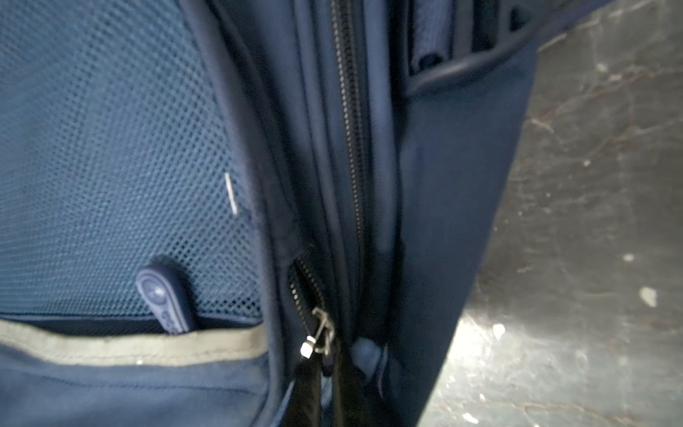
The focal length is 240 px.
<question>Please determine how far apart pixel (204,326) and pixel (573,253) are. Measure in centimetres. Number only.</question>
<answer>14.3</answer>
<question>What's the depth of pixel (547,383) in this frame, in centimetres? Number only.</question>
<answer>10.5</answer>
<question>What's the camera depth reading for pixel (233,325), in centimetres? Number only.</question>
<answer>8.1</answer>
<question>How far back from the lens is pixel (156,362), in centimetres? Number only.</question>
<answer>8.5</answer>
